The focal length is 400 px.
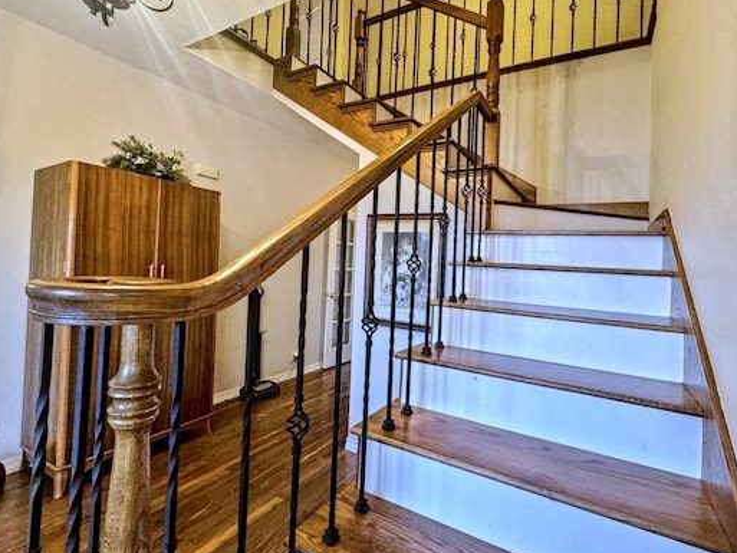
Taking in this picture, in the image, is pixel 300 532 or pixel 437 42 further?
pixel 437 42

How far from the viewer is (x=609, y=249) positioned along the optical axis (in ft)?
5.98

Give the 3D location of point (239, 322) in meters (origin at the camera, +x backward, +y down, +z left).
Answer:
(-3.66, 0.40, 1.14)

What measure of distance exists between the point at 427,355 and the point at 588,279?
81 cm

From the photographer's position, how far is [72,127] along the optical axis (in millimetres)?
2562

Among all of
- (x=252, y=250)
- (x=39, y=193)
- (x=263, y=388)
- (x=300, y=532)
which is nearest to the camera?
(x=252, y=250)

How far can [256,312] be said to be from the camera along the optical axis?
2.59 feet

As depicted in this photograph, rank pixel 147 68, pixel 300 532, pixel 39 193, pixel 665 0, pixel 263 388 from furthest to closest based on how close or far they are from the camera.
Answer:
1. pixel 263 388
2. pixel 147 68
3. pixel 39 193
4. pixel 665 0
5. pixel 300 532

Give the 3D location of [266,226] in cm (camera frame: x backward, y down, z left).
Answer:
(-390, -50, 97)

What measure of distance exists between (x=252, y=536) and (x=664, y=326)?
6.26ft

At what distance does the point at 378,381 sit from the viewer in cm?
240

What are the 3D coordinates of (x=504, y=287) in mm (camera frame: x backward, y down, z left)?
(-1865, 51, -664)

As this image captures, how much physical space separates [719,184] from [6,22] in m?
3.39

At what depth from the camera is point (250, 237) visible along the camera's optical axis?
3750mm

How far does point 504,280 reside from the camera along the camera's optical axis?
186 centimetres

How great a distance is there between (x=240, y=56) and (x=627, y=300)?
2937mm

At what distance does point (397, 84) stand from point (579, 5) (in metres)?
1.78

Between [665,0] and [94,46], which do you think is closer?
[665,0]

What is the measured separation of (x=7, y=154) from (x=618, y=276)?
10.5ft

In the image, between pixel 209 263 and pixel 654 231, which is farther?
pixel 209 263

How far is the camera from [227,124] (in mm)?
3458

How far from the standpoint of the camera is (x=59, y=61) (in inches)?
97.7

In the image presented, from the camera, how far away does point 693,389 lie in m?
1.12
